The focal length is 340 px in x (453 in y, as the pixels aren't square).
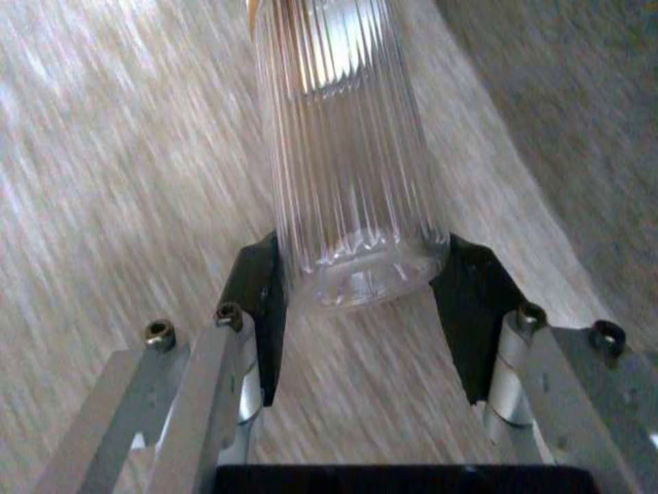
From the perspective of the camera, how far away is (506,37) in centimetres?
21.1

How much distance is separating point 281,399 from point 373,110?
0.080 meters

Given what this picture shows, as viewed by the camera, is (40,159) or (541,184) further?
(541,184)

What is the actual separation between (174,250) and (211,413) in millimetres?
74

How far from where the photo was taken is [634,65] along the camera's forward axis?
0.247 meters

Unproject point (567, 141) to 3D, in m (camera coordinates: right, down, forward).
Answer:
(0.143, -0.048, 0.199)

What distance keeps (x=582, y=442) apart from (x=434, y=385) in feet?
0.238

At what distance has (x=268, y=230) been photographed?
13.1cm

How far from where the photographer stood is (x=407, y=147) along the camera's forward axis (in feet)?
0.336

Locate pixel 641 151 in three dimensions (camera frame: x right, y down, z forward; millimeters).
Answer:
(205, -48, 219)

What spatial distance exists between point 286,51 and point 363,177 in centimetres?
4.3

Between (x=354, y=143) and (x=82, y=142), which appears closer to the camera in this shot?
(x=354, y=143)

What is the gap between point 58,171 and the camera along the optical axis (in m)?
0.120

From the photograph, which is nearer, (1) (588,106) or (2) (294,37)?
(2) (294,37)

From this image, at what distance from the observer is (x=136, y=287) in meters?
0.119

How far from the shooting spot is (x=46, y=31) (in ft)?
0.422

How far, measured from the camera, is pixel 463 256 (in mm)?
104
